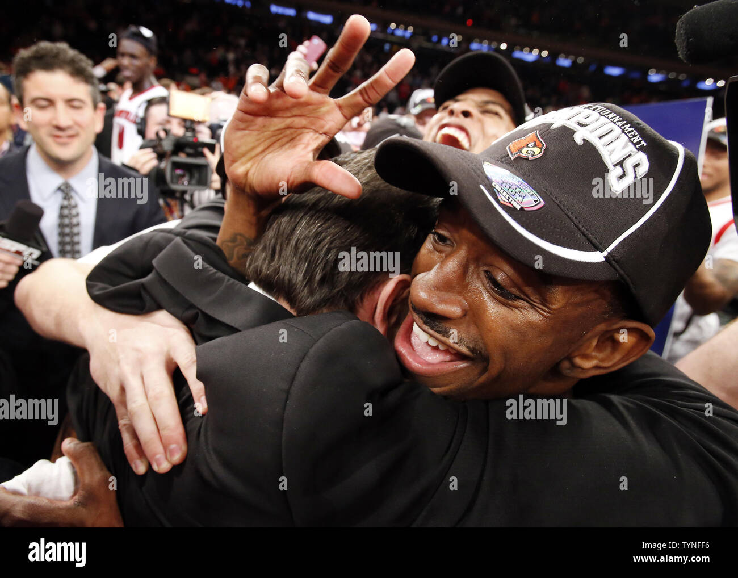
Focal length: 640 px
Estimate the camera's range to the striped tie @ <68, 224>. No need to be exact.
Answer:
about 2.1 metres
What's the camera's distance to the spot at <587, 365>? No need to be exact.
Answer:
about 1.5 metres
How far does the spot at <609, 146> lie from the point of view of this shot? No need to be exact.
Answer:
about 1.4 metres
